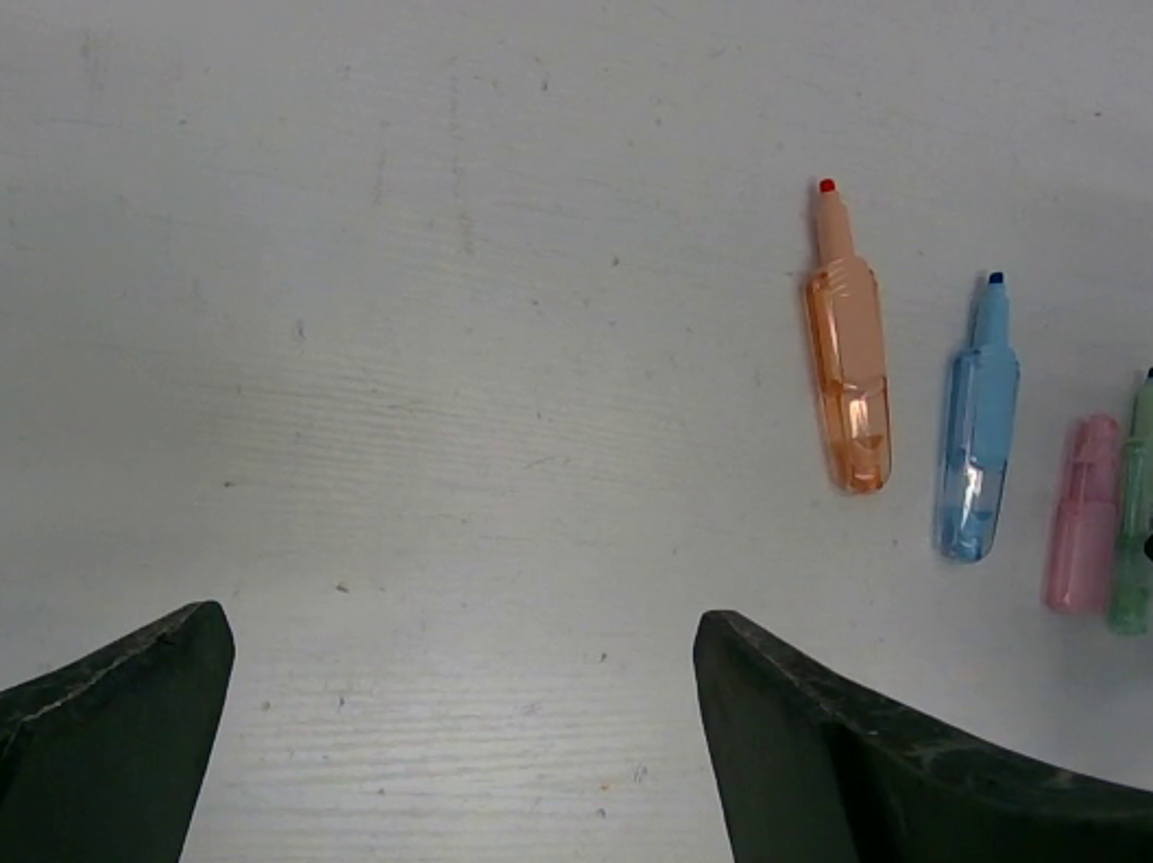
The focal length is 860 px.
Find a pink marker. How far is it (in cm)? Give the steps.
Pixel: (1088, 506)
Endpoints: (1075, 614), (1096, 414)
Size in the image = √((1096 − 1075)² + (614 − 414)²) = 201 px
Actual size ≈ 8.6 cm
Distance from the camera = focal length × actual size / size in the image = 860 × 8.6 / 201 = 36.8 cm
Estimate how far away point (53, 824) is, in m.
0.09
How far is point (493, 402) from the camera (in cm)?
28.6
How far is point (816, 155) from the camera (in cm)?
32.2
